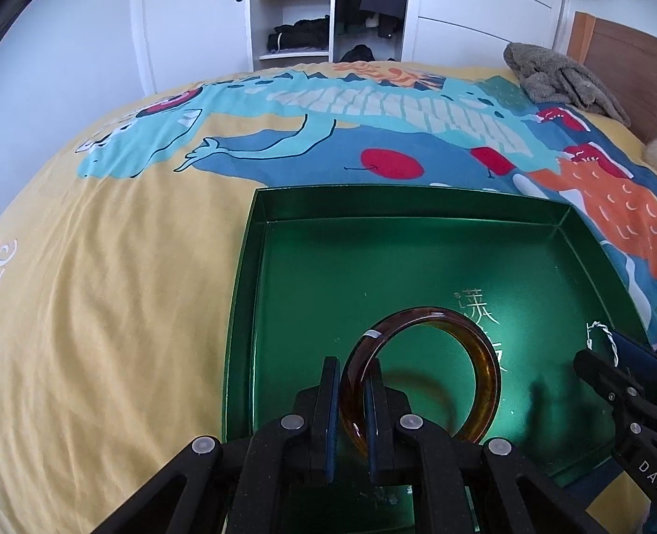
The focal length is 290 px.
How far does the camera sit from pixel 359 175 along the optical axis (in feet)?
0.89

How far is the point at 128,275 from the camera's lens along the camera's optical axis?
0.20 metres

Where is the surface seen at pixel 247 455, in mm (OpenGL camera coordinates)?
(-22, -48, -61)

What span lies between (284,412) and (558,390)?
175 millimetres

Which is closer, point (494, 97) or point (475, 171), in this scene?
point (475, 171)

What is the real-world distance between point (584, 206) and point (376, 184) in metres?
0.27

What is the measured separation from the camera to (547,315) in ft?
0.55

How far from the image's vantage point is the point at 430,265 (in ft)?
0.65

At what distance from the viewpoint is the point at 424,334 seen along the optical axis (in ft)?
0.54

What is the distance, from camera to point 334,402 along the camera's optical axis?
89mm

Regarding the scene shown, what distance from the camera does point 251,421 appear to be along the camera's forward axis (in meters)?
0.13

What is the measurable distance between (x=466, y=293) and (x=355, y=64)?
0.85m

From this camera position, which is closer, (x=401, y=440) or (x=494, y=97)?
(x=401, y=440)

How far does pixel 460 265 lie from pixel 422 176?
4.57 inches

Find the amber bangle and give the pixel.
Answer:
(483, 367)

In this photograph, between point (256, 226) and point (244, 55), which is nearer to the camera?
point (256, 226)

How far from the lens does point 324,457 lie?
0.212 ft

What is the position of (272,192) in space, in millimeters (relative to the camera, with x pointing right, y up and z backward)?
(-41, 55, -206)
